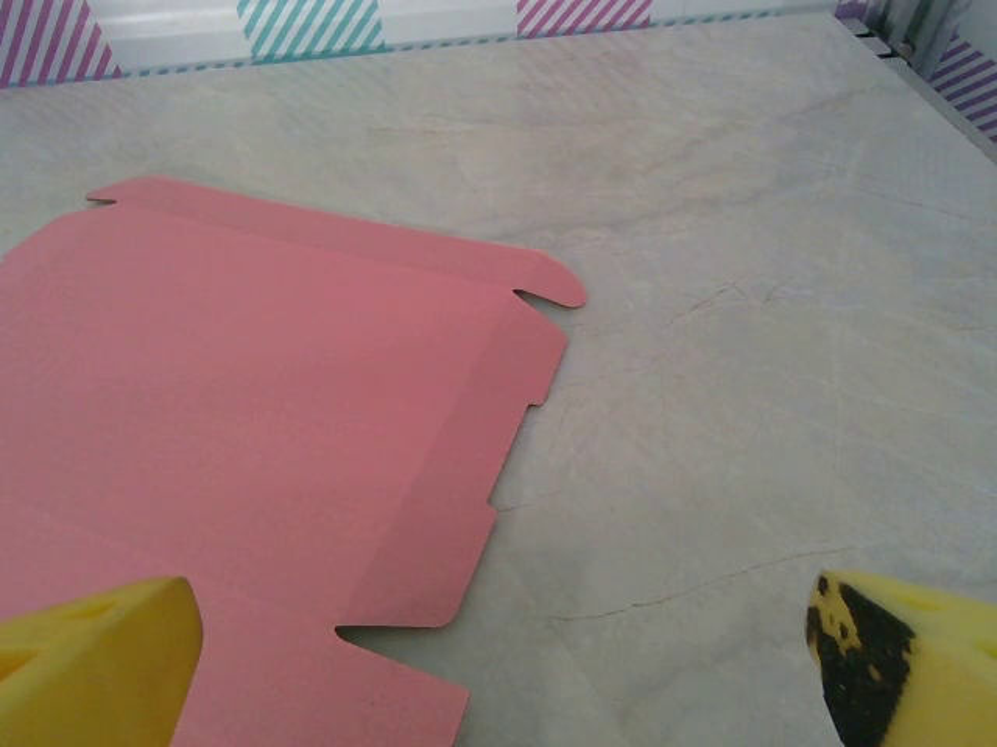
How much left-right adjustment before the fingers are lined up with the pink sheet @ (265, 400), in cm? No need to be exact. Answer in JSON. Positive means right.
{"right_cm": -8}
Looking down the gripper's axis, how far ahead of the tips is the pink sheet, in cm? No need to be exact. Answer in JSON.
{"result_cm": 11}
